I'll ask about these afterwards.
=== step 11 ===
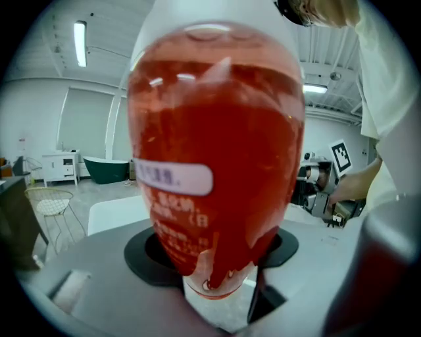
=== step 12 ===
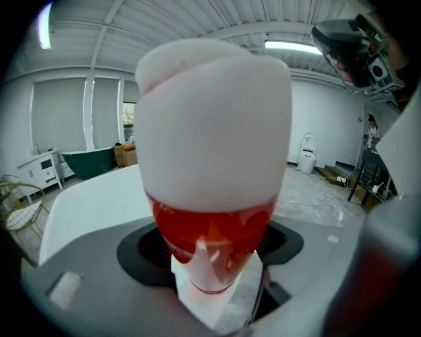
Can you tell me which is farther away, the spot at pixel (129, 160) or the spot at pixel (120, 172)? the spot at pixel (129, 160)
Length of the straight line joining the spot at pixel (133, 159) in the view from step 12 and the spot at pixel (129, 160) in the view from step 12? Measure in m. approx. 0.07m
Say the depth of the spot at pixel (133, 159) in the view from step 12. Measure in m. approx. 1.68m
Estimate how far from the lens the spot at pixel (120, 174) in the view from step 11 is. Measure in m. approx. 2.10m
